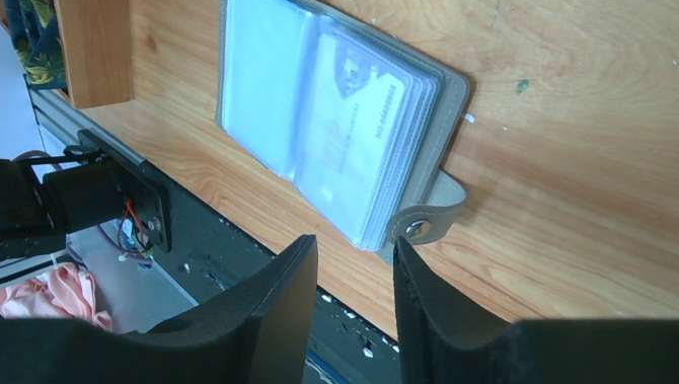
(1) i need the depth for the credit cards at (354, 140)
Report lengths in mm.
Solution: 202
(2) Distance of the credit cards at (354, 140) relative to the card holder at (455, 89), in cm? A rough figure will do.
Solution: 5
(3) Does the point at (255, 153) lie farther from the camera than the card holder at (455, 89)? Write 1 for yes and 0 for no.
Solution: 1
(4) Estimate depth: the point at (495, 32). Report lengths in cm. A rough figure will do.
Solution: 15
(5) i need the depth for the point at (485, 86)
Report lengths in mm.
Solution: 162
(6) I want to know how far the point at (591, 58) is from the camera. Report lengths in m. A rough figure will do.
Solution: 0.13
